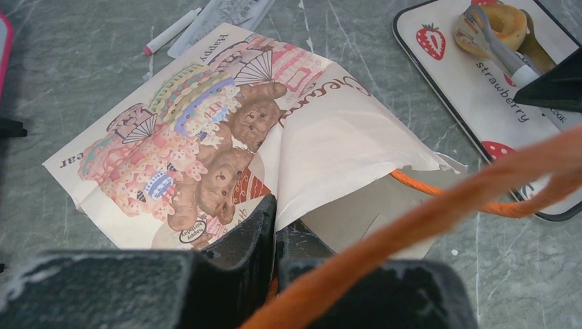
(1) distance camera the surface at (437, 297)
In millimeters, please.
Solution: 31 mm
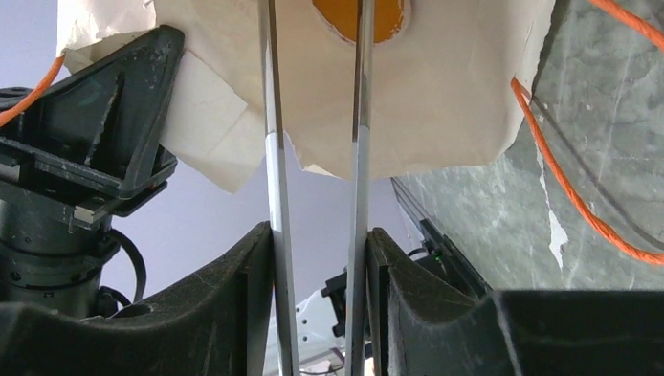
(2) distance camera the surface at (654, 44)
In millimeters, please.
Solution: 115 mm
